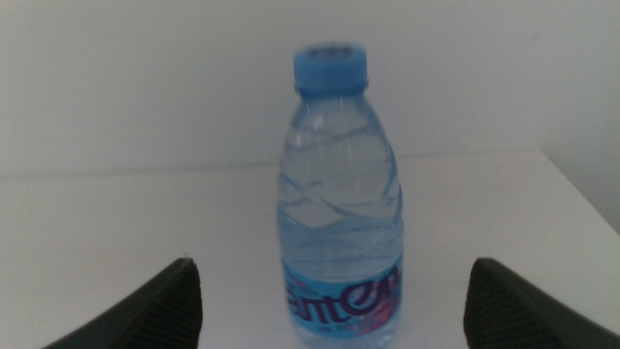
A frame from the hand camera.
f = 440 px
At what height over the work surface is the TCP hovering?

The tips are 12.6 centimeters up.

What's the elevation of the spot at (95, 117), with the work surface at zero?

Its height is 6.4 centimeters.

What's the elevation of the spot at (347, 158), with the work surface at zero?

It's 12.5 centimeters up.

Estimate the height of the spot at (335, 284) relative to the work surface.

Its height is 6.3 centimeters.

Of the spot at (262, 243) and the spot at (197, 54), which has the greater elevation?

The spot at (197, 54) is higher.

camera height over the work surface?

It's 21.0 centimeters up.

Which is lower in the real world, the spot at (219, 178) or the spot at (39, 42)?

The spot at (219, 178) is lower.

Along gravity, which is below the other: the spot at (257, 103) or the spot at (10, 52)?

It's the spot at (257, 103).

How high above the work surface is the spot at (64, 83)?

Its height is 10.2 centimeters.

